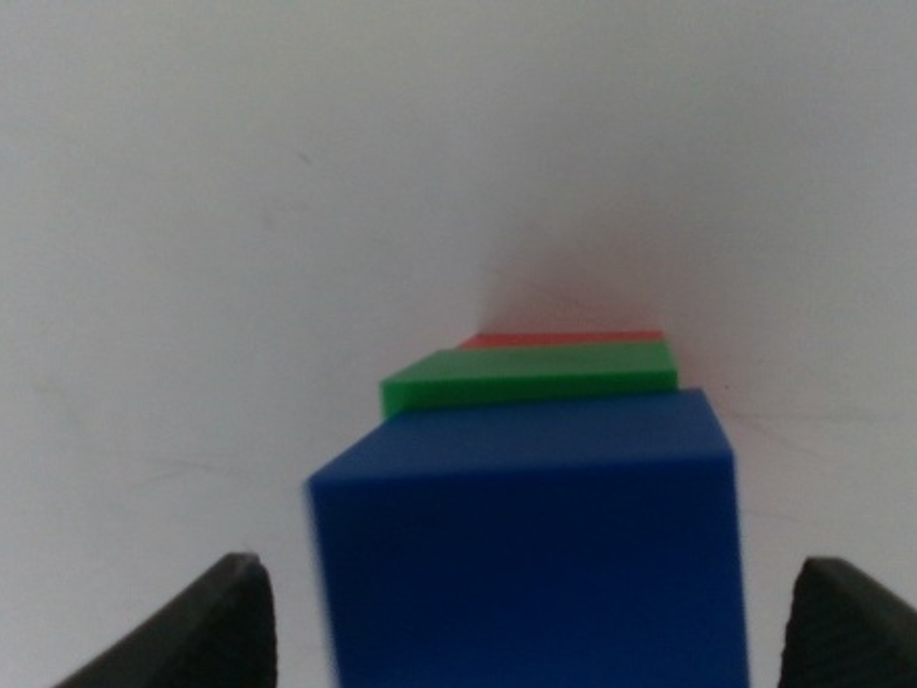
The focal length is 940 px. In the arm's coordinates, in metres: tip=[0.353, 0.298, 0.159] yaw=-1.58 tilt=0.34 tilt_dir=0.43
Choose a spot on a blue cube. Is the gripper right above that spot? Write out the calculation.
Blue cube: pixel (526, 522)
Going straight down, the gripper lands at: (524, 613)
Error right in the image ~ 0.000 m
Error up in the image ~ 0.013 m
Image right, in the arm's axes = (cos(yaw), sin(yaw)) = (cos(-1.58), sin(-1.58)) = (-0.009, -1.000)
Image up, in the arm's axes = (-sin(yaw), cos(yaw)) = (1.000, -0.009)
Move = error right * image right + error up * image up = 0.000 * (-0.009, -1.000) + 0.013 * (1.000, -0.009) = (0.013, 0.000) m
New position = tip + move = (0.353, 0.298) + (0.013, 0.000) = (0.366, 0.298) m
Length of the move = sqrt(0.013**2 + 0.000**2) = 0.013 m
Lined up (within 0.02 m)? 0.013 < 0.02, so yes
